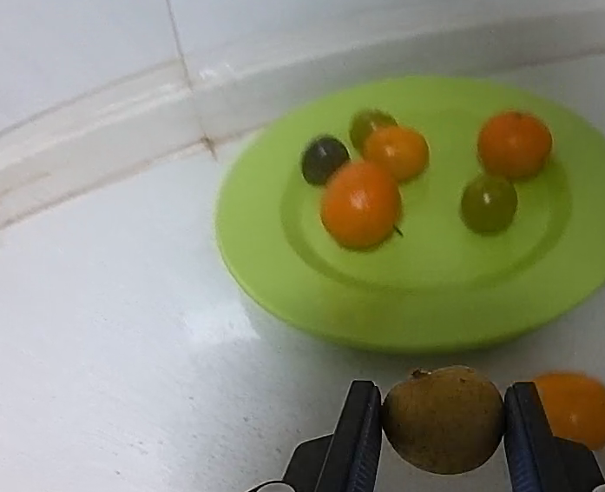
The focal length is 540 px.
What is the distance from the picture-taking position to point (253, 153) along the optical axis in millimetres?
310

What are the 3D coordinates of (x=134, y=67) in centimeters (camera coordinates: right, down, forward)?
(-11.8, -11.7, 33.5)

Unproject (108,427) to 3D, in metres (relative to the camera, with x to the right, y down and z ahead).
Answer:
(-0.090, 0.077, 0.218)

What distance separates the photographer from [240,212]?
0.28 metres

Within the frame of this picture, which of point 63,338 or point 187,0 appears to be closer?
point 63,338

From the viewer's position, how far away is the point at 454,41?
359mm

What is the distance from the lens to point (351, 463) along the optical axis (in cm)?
9.1

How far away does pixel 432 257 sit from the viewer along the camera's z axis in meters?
0.24

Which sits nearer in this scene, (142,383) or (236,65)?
(142,383)

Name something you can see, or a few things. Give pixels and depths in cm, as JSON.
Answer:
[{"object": "green plate", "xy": [586, 245], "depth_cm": 21.6}, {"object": "brownish-yellow round fruit", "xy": [444, 430], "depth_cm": 10.5}, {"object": "loose orange", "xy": [578, 411], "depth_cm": 15.1}]

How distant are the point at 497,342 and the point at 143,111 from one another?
10.55 inches

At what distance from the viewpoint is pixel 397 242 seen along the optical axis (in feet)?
0.84

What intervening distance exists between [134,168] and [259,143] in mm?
107

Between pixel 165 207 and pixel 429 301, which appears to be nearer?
pixel 429 301

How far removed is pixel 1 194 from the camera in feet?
1.14

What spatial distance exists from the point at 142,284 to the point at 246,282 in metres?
0.08

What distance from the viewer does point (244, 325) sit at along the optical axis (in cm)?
24.4

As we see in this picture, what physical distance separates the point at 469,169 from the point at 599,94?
0.15 m
